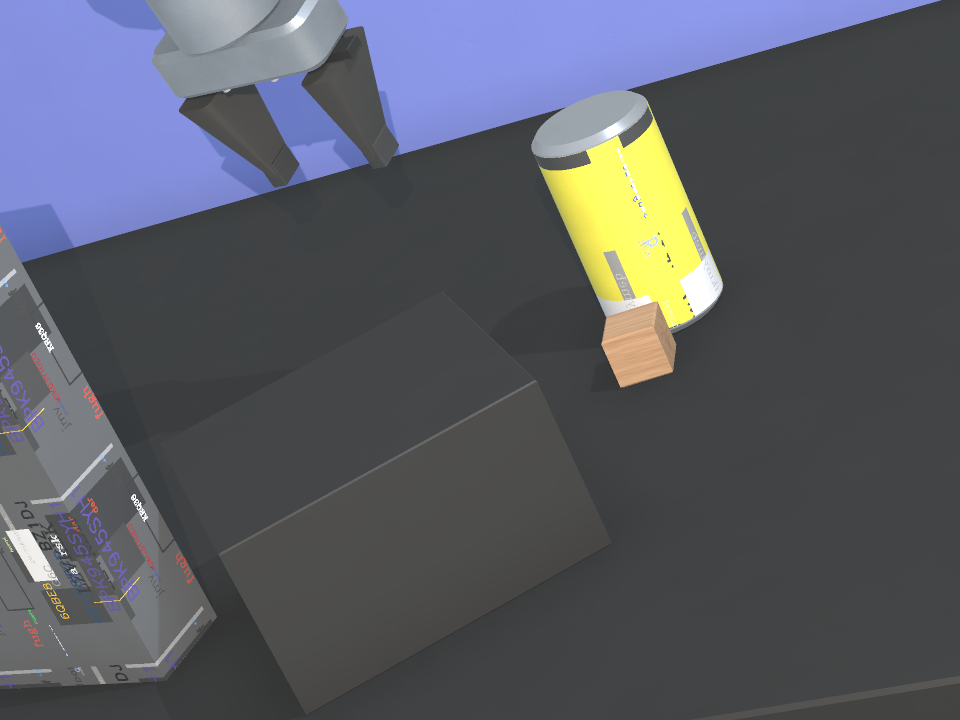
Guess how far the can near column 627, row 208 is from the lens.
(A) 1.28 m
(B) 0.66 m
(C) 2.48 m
(A) 1.28 m
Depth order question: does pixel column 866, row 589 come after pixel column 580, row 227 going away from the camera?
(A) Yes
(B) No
(B) No
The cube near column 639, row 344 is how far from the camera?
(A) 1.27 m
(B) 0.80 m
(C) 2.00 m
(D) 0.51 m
(A) 1.27 m
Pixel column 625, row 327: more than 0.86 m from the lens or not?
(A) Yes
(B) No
(A) Yes
